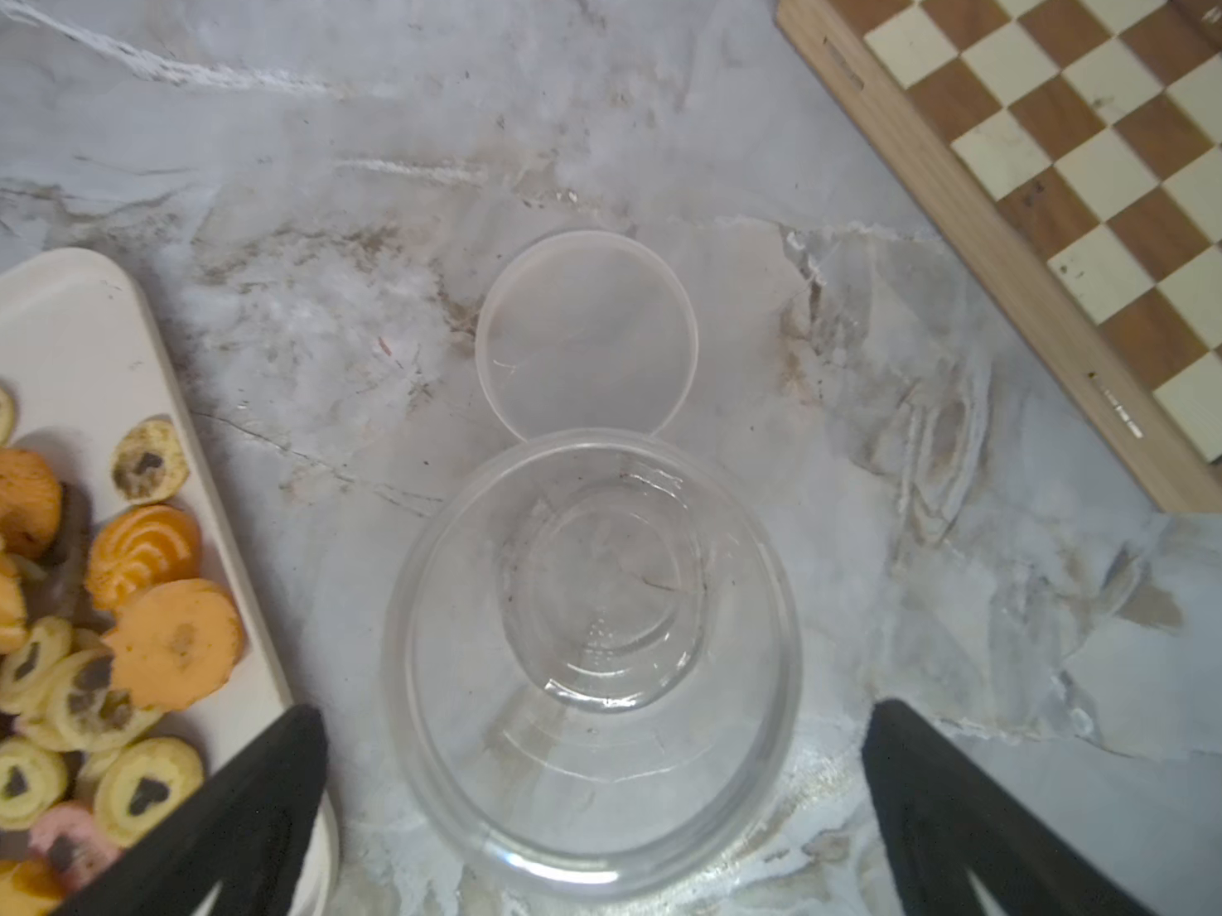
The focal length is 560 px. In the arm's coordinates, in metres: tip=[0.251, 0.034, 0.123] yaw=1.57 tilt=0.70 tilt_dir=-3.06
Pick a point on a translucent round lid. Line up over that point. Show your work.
Translucent round lid: at (585, 324)
Spot straight below the gripper: (623, 639)
Error right in the image ≈ -0.014 m
Error up in the image ≈ 0.109 m
Image right, in the arm's axes = (cos(yaw), sin(yaw)) = (cos(1.57), sin(1.57)) = (0.001, 1.000)
Image up, in the arm's axes = (-sin(yaw), cos(yaw)) = (-1.000, 0.001)
Move = error right * image right + error up * image up = -0.014 * (0.001, 1.000) + 0.109 * (-1.000, 0.001) = (-0.109, -0.014) m
Goal = tip + move = (0.251, 0.034) + (-0.109, -0.014) = (0.142, 0.020) m
Distance to move = sqrt((-0.109)^2 + (-0.014)^2) = 0.110 m
Lined up before moving (within 0.02 m)? 0.110 >= 0.02, so no
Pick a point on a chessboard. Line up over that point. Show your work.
Chessboard: at (1165, 185)
Spot straight below the gripper: (623, 639)
Error right in the image ≈ 0.188 m
Error up in the image ≈ 0.144 m
Image right, in the arm's axes = (cos(yaw), sin(yaw)) = (cos(1.57), sin(1.57)) = (0.001, 1.000)
Image up, in the arm's axes = (-sin(yaw), cos(yaw)) = (-1.000, 0.001)
Move = error right * image right + error up * image up = 0.188 * (0.001, 1.000) + 0.144 * (-1.000, 0.001) = (-0.144, 0.188) m
Goal = tip + move = (0.251, 0.034) + (-0.144, 0.188) = (0.107, 0.222) m
Distance to move = sqrt((-0.144)^2 + 0.188^2) = 0.237 m
Lined up before moving (within 0.02 m)? 0.237 >= 0.02, so no
